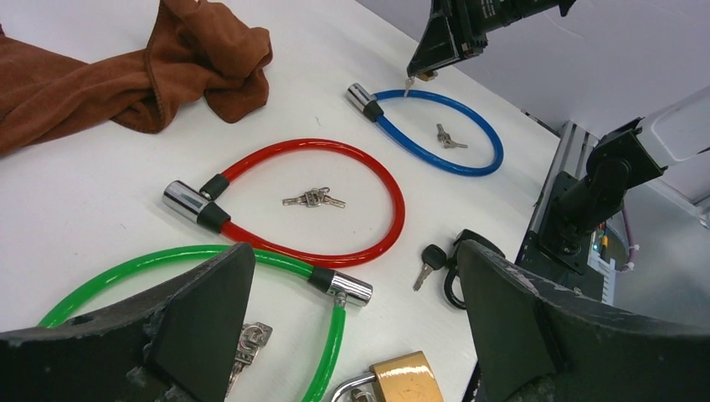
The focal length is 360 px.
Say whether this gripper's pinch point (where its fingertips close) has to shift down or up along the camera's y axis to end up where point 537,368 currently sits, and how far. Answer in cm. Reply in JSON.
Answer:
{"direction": "down", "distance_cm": 2.0}

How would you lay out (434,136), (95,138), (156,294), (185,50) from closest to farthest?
1. (156,294)
2. (95,138)
3. (185,50)
4. (434,136)

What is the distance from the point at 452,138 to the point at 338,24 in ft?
1.003

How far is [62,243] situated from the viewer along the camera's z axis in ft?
0.941

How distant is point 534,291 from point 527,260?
1.317ft

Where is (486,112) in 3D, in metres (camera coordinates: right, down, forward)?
(0.223, -0.159, 0.642)

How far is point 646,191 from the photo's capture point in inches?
26.20

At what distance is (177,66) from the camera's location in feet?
1.337

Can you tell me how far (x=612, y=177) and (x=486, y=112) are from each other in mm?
261

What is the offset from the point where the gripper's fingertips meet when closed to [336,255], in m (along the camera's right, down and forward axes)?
(-0.022, 0.034, 0.204)

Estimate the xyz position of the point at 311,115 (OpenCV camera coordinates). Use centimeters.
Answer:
(-6.5, -11.4, 48.0)

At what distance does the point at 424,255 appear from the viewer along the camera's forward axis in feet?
1.297

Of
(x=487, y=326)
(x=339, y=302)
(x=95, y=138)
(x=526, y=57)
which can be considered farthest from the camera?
(x=526, y=57)

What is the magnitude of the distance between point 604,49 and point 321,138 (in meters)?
0.561

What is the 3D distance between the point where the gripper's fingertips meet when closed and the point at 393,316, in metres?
0.218

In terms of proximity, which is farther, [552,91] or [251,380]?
[552,91]

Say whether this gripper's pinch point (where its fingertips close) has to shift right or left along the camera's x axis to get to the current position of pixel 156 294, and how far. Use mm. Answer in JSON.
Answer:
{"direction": "left", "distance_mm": 50}

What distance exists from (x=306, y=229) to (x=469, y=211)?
22.1 centimetres

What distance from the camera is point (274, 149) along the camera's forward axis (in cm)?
40.9

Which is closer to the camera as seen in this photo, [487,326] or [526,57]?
[487,326]

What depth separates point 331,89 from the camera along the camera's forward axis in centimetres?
53.1

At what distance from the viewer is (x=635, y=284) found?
0.492 metres

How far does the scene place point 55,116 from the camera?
1.079 feet

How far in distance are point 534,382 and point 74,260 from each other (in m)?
0.332

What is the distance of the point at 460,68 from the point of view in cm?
78.9

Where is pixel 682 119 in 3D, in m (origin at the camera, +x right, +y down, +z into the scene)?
(0.344, -0.089, 0.383)

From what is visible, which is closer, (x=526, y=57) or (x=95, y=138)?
(x=95, y=138)
